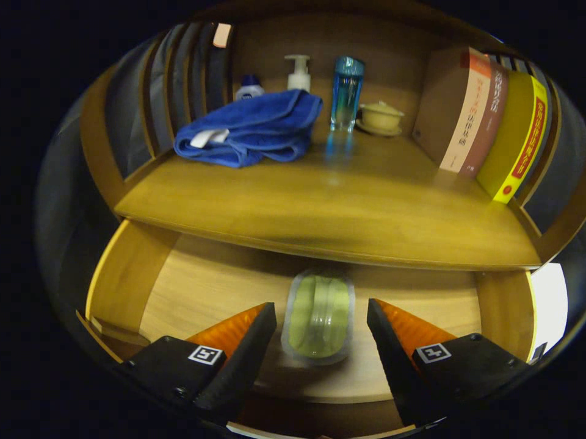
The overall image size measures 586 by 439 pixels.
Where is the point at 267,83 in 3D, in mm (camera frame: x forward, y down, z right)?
(370, -372, -76)

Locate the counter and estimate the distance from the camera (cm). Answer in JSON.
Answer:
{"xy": [326, 207], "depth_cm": 18.0}

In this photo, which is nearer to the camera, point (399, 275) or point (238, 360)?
point (238, 360)

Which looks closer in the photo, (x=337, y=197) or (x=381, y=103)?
(x=337, y=197)

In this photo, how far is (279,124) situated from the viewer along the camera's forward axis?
227 mm

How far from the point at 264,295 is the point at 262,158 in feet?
0.687

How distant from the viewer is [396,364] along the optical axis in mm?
60

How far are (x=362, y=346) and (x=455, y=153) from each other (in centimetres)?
35.4

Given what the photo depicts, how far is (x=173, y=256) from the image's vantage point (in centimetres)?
30.4

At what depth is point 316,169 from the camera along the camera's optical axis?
0.770ft

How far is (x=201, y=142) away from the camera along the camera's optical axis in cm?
21.8

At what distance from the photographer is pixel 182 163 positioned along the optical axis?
0.892ft

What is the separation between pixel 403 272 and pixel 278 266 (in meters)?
0.189

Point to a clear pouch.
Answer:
(318, 317)

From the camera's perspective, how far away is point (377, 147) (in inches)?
12.01

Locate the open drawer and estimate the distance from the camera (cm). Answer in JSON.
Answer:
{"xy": [198, 286], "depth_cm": 26.6}

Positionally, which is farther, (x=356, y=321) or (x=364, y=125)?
(x=364, y=125)

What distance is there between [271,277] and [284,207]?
0.465ft

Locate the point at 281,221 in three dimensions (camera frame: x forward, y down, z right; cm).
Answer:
(16.9, 0.2, -1.0)

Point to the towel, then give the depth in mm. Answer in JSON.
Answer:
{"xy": [249, 128], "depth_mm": 225}

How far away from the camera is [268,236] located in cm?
15.6
